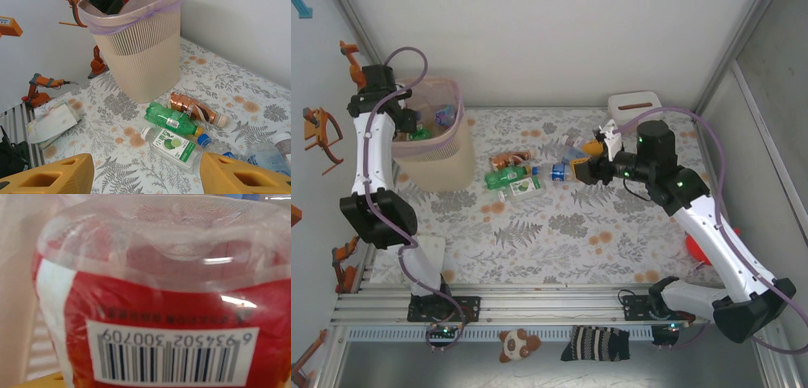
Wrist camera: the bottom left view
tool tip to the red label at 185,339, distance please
Approximately 51mm
